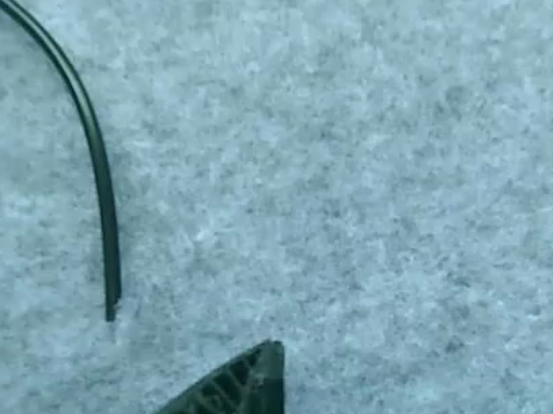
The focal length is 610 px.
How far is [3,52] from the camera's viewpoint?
142 mm

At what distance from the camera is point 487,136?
0.13 metres

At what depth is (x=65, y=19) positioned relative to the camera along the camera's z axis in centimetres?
14.3

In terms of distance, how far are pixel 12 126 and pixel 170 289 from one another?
4.9cm

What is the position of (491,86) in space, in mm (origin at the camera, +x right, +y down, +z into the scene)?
(48, -27, 135)

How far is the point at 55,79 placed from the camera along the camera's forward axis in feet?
0.46

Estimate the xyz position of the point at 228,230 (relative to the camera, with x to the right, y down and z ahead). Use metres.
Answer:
(-0.010, 0.005, 0.132)

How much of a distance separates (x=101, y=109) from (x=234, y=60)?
0.100ft

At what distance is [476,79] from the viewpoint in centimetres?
13.6

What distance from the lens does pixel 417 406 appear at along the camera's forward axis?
0.404ft

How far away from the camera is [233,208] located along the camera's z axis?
0.13 metres

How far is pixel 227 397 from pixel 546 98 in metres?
0.09

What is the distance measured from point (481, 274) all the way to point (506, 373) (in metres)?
0.02

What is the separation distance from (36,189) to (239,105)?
46mm

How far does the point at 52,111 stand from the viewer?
0.14m

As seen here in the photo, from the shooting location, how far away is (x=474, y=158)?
132 millimetres

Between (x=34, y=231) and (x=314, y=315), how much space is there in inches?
2.39

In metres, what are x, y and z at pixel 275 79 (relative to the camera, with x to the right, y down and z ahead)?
(0.000, -0.028, 0.138)
